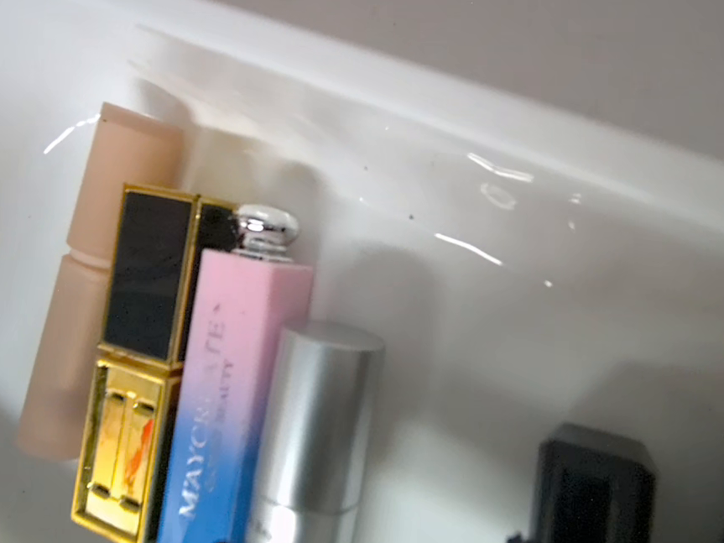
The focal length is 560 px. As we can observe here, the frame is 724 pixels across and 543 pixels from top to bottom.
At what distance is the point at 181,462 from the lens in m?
0.13

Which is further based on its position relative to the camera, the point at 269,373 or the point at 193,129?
the point at 193,129

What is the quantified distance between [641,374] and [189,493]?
0.318 feet

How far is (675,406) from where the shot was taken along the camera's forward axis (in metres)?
0.11

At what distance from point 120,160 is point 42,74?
43 mm

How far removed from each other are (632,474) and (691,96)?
68mm

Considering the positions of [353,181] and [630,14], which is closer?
[630,14]

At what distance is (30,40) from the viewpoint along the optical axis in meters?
0.15

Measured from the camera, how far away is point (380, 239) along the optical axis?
0.435ft

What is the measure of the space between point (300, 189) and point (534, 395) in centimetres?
7.1

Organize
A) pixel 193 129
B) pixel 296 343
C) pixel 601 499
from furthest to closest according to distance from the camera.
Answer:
pixel 193 129
pixel 296 343
pixel 601 499

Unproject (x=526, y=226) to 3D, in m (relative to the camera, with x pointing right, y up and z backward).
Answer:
(0.035, 0.009, -0.119)

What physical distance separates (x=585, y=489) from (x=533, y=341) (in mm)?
30

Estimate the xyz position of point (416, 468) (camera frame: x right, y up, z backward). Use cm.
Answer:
(1.2, -4.1, -12.9)

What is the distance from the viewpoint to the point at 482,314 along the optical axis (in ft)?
0.40

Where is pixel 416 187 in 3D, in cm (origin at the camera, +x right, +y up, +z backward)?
(1.3, 1.8, -12.8)

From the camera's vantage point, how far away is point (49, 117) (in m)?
0.16

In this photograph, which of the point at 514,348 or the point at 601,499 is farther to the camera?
the point at 514,348

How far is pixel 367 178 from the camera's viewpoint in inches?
5.23

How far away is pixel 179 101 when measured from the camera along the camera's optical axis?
0.500 ft

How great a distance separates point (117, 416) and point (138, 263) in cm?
3.3

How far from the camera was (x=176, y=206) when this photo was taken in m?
0.13

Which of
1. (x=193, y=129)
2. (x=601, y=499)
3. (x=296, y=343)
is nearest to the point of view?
(x=601, y=499)
